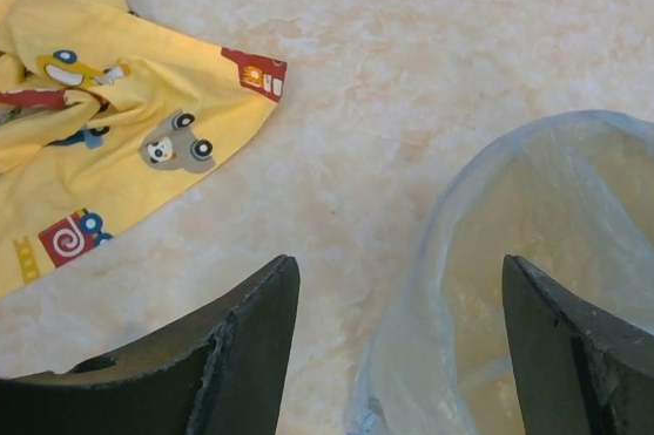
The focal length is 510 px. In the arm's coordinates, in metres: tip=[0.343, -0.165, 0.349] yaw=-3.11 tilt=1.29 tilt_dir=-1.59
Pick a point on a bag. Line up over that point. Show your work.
Bag: pixel (593, 194)
Spot straight below the gripper: (330, 375)
Error right in the image ≈ 0.127 m
Error up in the image ≈ 0.077 m
Image right, in the arm's axes = (cos(yaw), sin(yaw)) = (cos(-3.11), sin(-3.11)) = (-1.000, -0.032)
Image up, in the arm's axes = (-sin(yaw), cos(yaw)) = (0.032, -1.000)
Move = error right × image right + error up × image up = 0.127 × (-1.000, -0.032) + 0.077 × (0.032, -1.000) = (-0.125, -0.081) m
New position = tip + move = (0.343, -0.165) + (-0.125, -0.081) = (0.218, -0.246) m
Distance to move = √((-0.125)² + (-0.081)²) = 0.149 m
Lined up before the move (within 0.02 m)? 0.149 ≥ 0.02, so no
